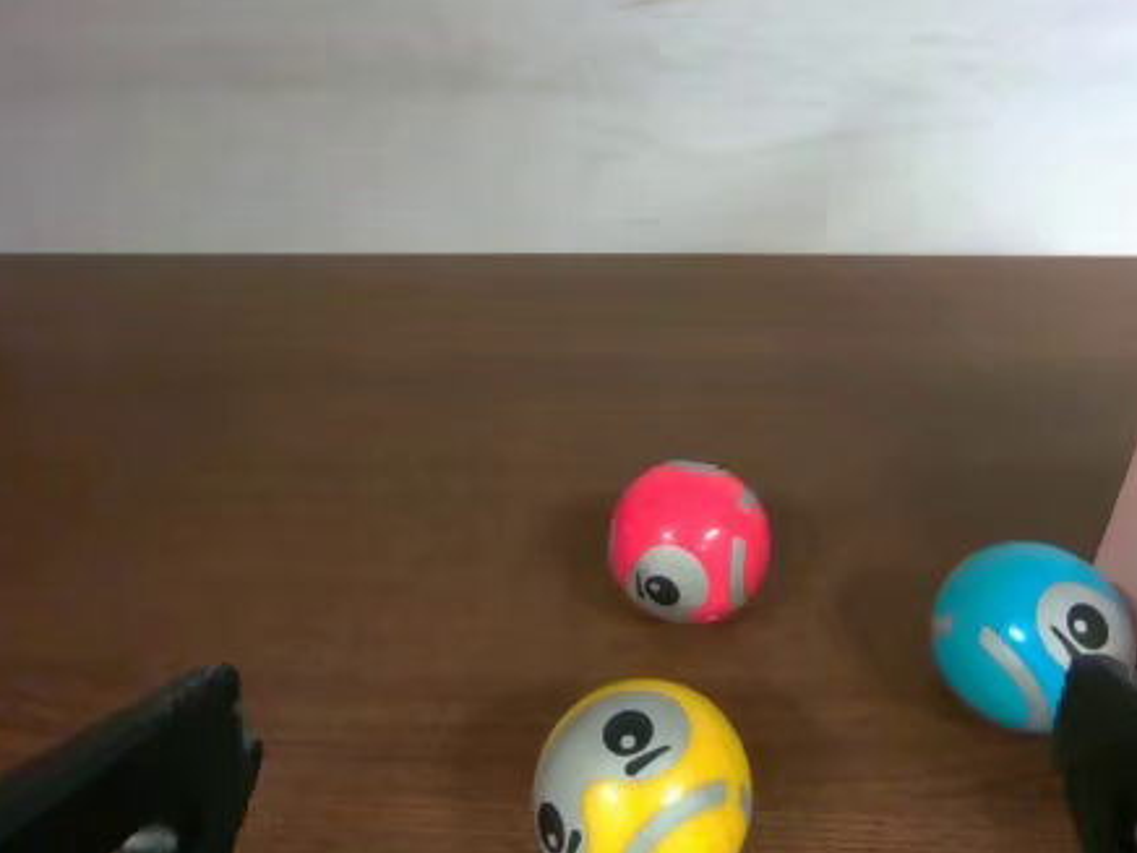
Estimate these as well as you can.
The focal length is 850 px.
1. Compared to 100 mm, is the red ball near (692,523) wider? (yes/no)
no
